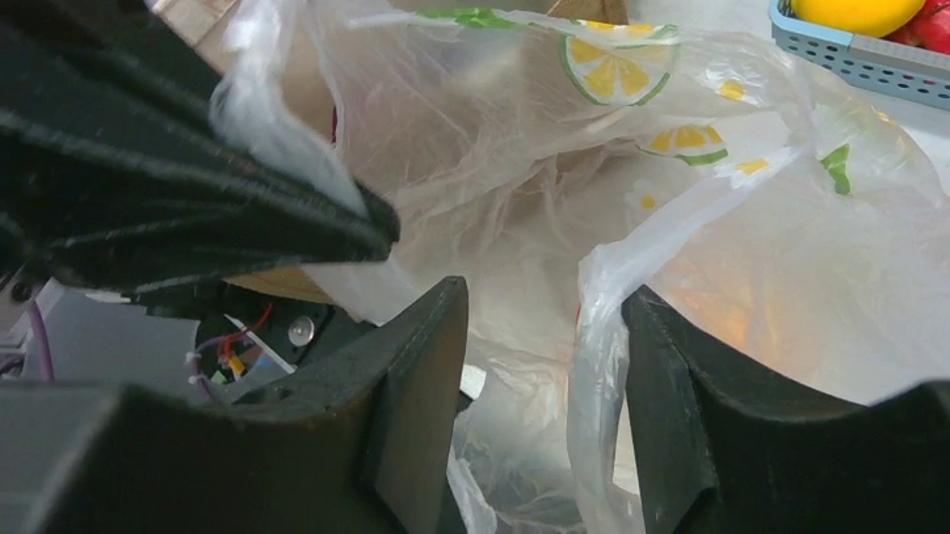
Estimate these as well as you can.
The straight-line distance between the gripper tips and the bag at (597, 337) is 0.022 m.
